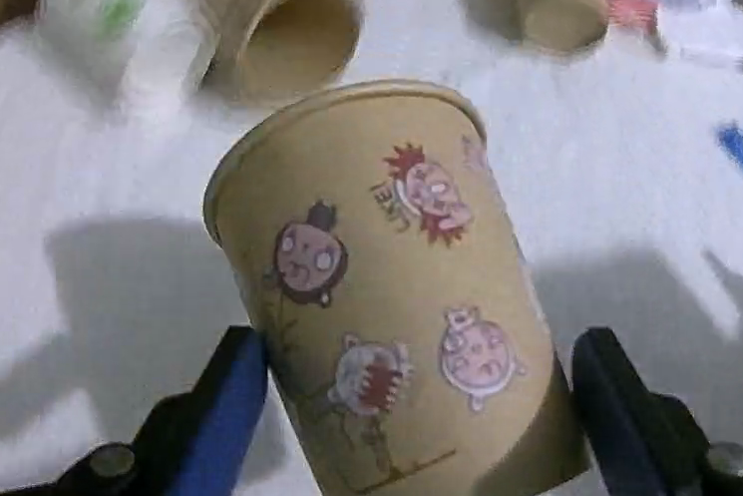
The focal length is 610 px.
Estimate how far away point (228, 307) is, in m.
0.23
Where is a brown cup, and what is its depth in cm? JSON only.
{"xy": [359, 217], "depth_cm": 11.0}
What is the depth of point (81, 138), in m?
0.27
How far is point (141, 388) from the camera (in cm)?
20.1
